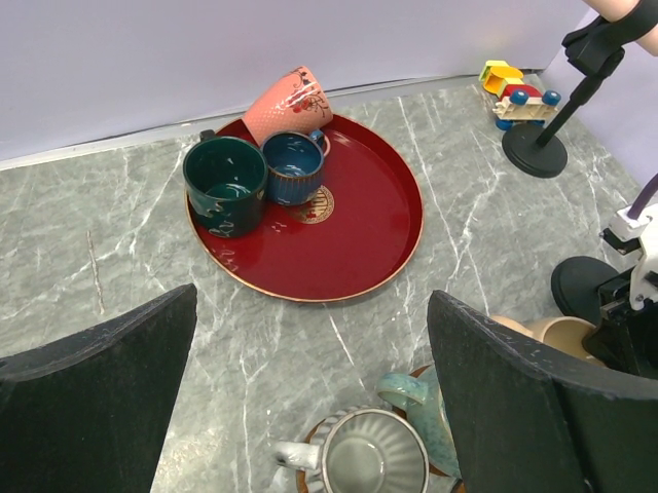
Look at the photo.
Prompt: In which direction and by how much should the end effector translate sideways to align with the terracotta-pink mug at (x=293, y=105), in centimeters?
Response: 4.2 centimeters to the left

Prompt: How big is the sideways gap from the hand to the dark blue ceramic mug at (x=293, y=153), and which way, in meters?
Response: 0.042 meters to the left

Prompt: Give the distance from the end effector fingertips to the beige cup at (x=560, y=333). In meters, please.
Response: 0.372 meters

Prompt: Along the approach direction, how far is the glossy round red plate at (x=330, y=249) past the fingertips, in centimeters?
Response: 23.7 centimeters

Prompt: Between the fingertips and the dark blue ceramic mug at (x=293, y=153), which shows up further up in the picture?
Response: the dark blue ceramic mug at (x=293, y=153)

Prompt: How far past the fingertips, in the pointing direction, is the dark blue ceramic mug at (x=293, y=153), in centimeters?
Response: 33.7 centimeters

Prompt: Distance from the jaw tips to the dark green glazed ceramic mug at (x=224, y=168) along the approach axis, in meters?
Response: 0.294 meters

